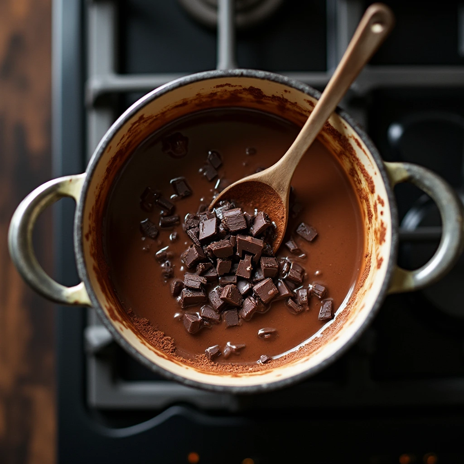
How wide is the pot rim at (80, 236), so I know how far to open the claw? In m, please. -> 0.195m
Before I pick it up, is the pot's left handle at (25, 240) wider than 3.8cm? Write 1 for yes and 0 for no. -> 1
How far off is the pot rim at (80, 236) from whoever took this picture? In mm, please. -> Depth: 396mm.
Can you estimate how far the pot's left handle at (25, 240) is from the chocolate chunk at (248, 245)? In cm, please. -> Close to 13.9cm.
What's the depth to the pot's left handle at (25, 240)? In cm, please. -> 40.1cm, roughly.
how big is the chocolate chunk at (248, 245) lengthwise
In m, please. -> Roughly 0.018m.
